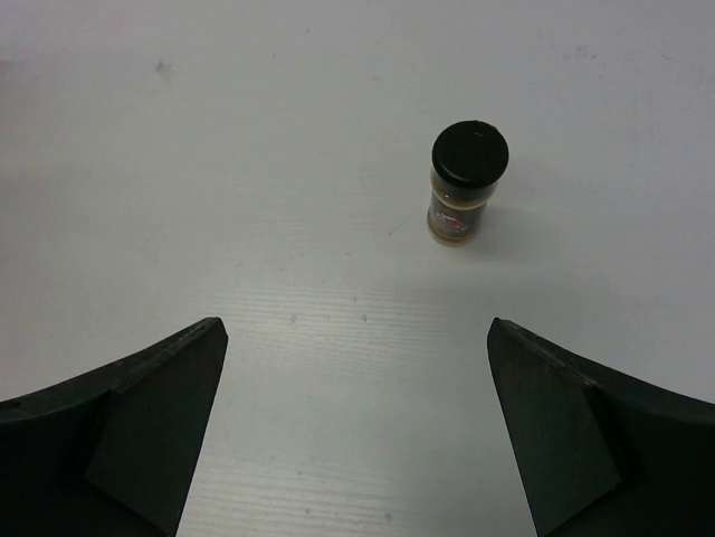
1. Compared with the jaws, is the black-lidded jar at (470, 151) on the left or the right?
Right, I think.
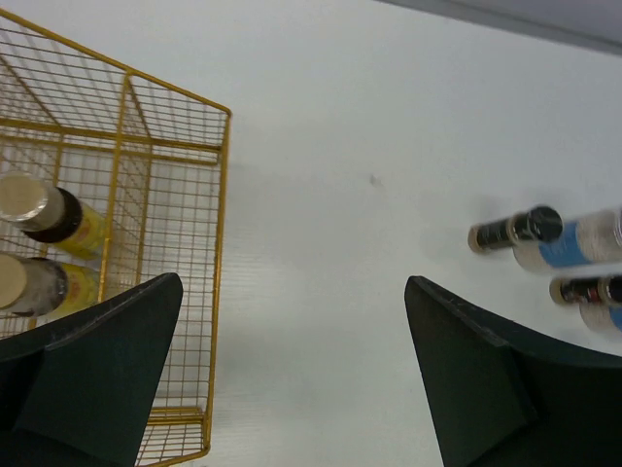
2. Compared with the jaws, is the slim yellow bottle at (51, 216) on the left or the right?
Left, I think.
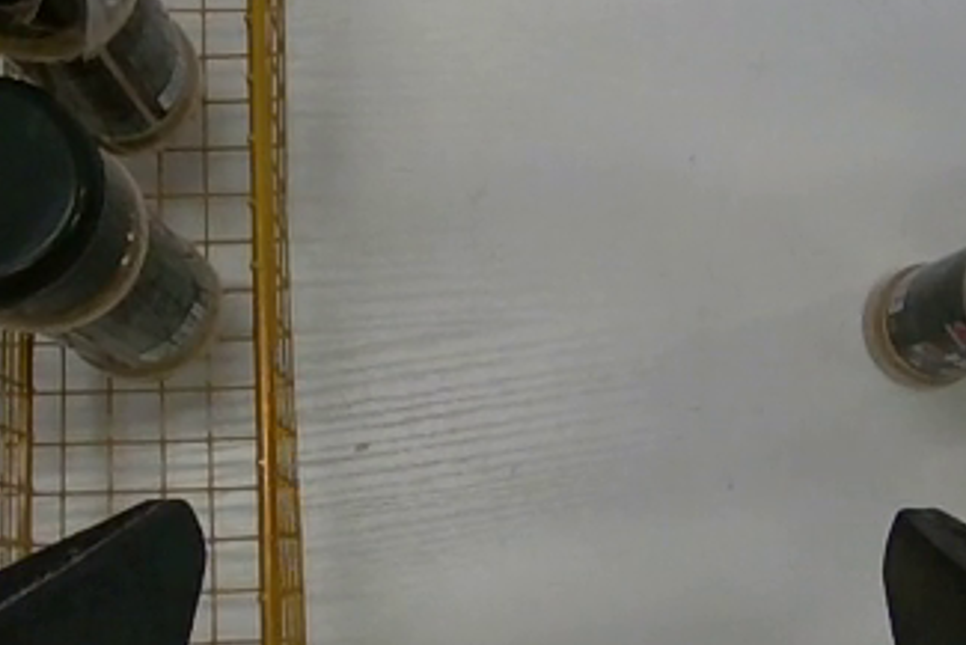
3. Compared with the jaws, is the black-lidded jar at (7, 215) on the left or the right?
Left, I think.
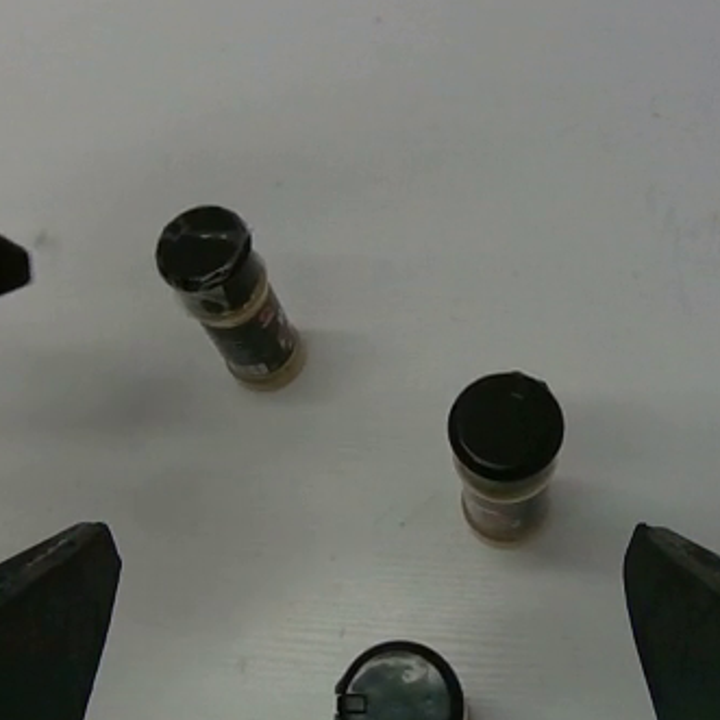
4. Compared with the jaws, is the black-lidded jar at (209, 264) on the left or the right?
Left, I think.
